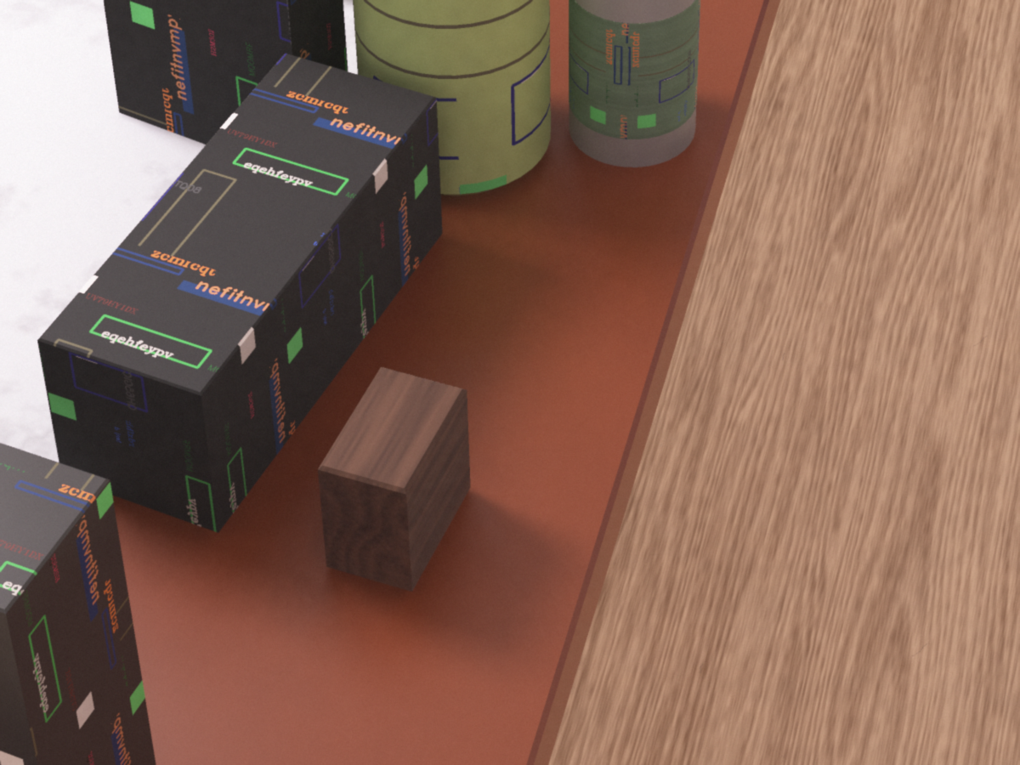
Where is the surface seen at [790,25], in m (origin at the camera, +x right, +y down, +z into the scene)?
(0.252, -0.321, 2.593)

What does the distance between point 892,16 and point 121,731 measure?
70.41 inches

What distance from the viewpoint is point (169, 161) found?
3.964 ft

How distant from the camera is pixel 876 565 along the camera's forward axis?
2.124 meters

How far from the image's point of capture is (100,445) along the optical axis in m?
1.052

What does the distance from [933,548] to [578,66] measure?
3.372 ft

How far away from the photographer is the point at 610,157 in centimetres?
120.0

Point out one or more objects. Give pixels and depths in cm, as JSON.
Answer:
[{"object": "block", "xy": [395, 478], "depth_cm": 100.1}]

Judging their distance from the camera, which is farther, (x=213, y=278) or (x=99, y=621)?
(x=213, y=278)

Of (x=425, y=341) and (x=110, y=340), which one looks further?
(x=425, y=341)

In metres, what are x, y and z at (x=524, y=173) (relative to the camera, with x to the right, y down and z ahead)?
(0.006, -0.086, 1.190)

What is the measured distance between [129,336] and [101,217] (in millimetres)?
168

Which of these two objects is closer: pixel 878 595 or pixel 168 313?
pixel 168 313

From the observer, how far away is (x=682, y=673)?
2.053 metres

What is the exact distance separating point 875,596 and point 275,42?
1.058 metres

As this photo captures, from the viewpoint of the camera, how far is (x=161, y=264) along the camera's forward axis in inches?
41.50

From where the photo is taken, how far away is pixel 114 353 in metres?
1.021

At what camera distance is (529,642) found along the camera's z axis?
1016 millimetres
